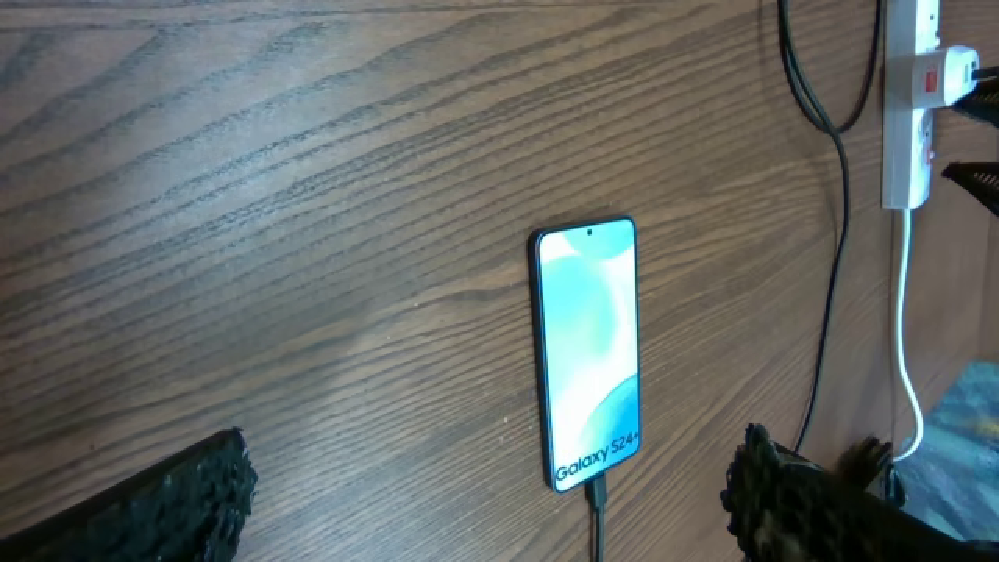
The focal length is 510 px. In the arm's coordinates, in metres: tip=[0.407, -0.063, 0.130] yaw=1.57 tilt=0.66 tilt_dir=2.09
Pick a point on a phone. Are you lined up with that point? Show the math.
Phone: at (584, 255)
Spot straight below the gripper: (308, 321)
Error right in the image: about 0.147 m
Error up in the image: about 0.022 m
Image right, in the arm's axes = (cos(yaw), sin(yaw)) = (cos(1.57), sin(1.57)) = (0.001, 1.000)
Image up, in the arm's axes = (-sin(yaw), cos(yaw)) = (-1.000, 0.001)
Move = error right * image right + error up * image up = 0.147 * (0.001, 1.000) + 0.022 * (-1.000, 0.001) = (-0.022, 0.147) m
Goal = tip + move = (0.407, -0.063) + (-0.022, 0.147) = (0.385, 0.084) m
Distance to move = sqrt((-0.022)^2 + 0.147^2) = 0.149 m
Lined up (within 0.02 m)? 0.149 >= 0.02, so no
